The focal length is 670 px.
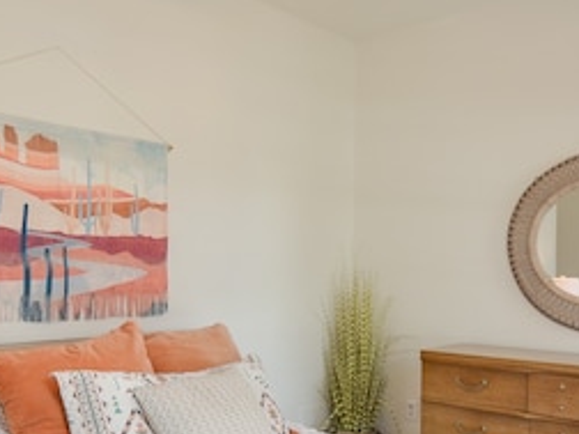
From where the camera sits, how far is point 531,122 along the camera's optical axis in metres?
3.60

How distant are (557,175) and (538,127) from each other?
289 mm

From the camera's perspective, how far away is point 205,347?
258 centimetres

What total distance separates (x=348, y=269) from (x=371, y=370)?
677 millimetres

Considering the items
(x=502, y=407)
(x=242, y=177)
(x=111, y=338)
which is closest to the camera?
(x=111, y=338)

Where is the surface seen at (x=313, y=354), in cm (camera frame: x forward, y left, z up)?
(394, -14, -83)

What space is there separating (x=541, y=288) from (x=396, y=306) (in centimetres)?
88

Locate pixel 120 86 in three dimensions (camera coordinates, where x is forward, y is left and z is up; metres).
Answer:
(3.03, 0.77, 0.58)

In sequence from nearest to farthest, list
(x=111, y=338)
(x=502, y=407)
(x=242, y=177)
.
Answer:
1. (x=111, y=338)
2. (x=502, y=407)
3. (x=242, y=177)

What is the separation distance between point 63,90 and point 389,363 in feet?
7.98

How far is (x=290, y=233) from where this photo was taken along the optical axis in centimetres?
386

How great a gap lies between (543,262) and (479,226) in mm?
424

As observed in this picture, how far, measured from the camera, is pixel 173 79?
10.7 feet

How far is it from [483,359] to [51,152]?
83.8 inches

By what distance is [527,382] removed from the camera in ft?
9.76

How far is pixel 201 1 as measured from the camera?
3422mm

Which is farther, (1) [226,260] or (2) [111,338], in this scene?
(1) [226,260]

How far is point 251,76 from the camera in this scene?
3.69 metres

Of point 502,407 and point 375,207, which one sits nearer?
point 502,407

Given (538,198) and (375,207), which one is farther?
(375,207)

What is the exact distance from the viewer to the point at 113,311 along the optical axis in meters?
2.91

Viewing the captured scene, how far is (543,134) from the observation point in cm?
356

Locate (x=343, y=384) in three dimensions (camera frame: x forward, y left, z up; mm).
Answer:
(3800, -306, -974)
